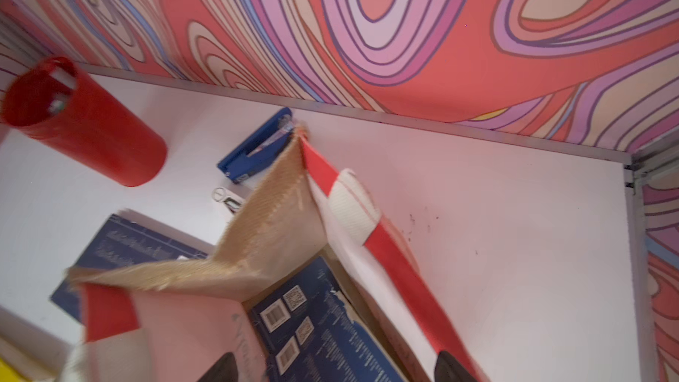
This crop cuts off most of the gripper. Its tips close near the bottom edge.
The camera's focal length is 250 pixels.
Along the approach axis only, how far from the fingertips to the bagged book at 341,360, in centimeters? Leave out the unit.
10.6
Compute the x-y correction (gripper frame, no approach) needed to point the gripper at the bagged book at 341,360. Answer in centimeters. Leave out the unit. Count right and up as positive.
(0.2, -14.1)
